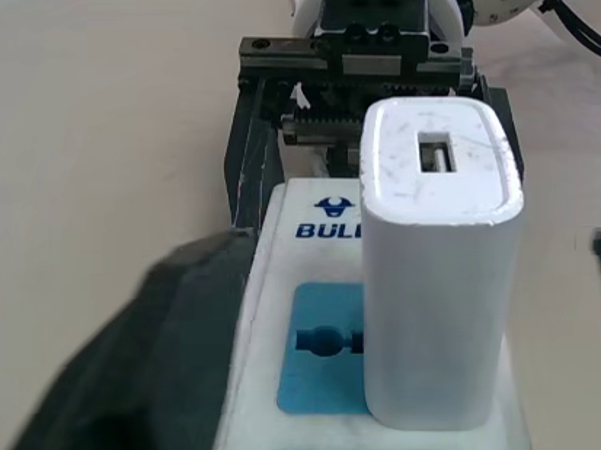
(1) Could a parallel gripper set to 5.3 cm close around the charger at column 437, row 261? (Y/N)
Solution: Y
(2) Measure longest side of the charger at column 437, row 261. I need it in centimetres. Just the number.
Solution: 5.9
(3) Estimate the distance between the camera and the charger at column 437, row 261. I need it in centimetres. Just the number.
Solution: 8.1
